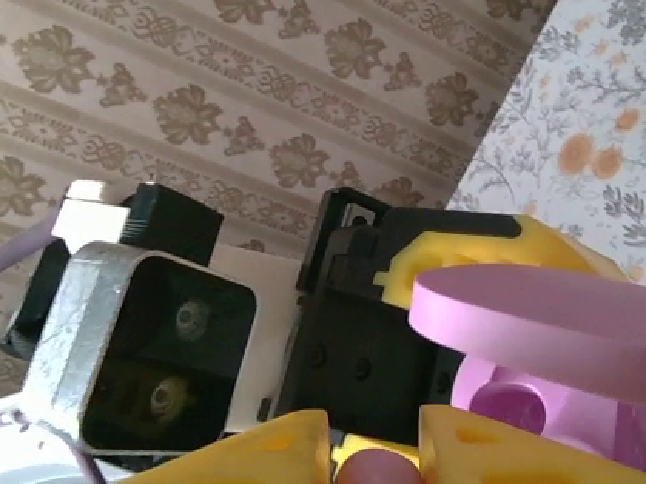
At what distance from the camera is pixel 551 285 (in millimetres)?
101

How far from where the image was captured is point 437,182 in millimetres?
753

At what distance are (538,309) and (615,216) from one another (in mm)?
425

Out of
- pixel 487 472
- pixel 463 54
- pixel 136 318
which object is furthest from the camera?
pixel 463 54

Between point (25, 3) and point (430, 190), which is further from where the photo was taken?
point (430, 190)

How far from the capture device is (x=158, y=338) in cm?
13.3

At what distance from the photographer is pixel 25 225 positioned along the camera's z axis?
0.656 metres

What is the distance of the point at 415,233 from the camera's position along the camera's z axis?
0.498ft

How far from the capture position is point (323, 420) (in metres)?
0.088

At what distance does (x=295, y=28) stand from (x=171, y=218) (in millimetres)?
536

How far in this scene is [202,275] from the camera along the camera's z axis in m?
0.140

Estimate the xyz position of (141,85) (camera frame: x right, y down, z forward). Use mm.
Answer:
(-186, -161, 623)

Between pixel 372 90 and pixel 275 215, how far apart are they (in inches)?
7.28

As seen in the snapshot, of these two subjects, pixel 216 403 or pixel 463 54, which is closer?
pixel 216 403

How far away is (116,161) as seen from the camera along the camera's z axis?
650mm

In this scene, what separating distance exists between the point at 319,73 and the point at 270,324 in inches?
20.79

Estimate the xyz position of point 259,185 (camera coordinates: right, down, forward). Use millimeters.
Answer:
(-72, -65, 699)

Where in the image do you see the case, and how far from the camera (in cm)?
(609, 430), 10.5 cm
